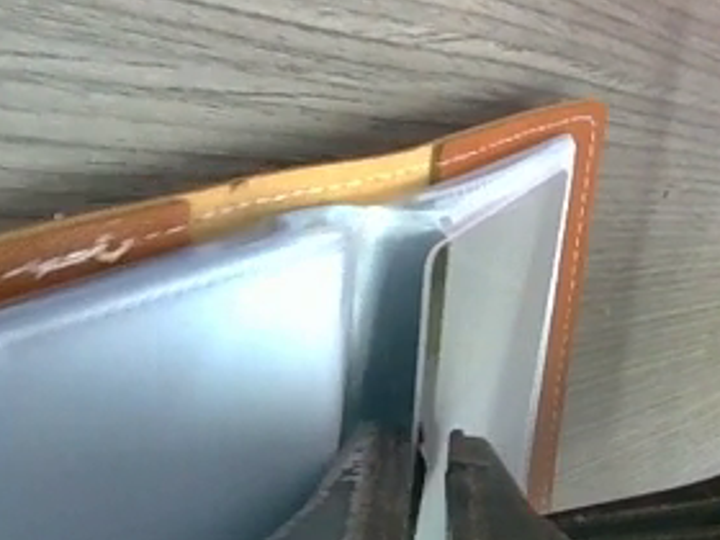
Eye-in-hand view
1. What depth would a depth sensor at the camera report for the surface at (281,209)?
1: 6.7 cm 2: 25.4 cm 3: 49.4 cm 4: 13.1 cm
4: 13.1 cm
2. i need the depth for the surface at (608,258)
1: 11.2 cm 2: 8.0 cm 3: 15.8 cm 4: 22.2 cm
4: 22.2 cm
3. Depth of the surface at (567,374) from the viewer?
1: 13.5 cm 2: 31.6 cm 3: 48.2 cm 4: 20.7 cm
4: 20.7 cm
